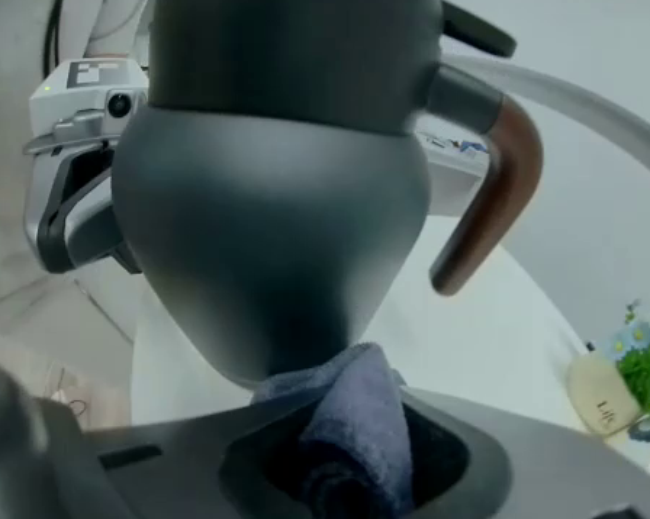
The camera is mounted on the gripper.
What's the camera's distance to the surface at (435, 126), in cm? About 173.1cm.
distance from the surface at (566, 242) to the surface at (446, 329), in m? Roughly 1.346m in a straight line.
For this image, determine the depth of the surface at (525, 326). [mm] 235mm or so.
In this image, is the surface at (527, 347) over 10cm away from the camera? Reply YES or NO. YES
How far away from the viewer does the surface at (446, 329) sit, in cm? 22.3cm.
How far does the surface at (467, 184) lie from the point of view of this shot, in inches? Depth: 57.6in.
